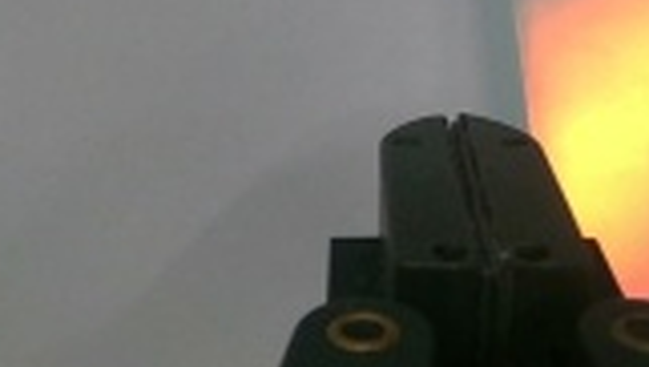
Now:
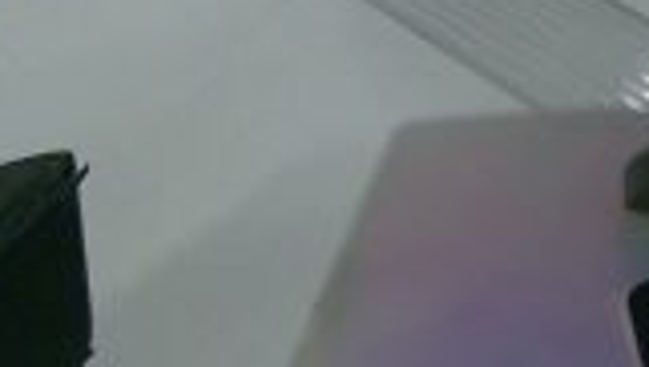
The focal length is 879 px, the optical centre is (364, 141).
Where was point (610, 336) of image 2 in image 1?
moved
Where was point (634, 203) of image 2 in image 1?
moved
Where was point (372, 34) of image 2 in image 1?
out of view
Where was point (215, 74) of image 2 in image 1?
out of view
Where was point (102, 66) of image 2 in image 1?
out of view
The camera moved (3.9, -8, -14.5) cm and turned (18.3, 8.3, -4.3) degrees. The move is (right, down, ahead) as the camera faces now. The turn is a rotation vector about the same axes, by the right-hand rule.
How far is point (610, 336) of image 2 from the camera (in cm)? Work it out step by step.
In image 1: it moved, so can't triangulate
Estimated depth ≈ 16.2 cm
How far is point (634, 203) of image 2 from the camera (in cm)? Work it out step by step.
In image 1: it moved, so can't triangulate
Estimated depth ≈ 18.5 cm
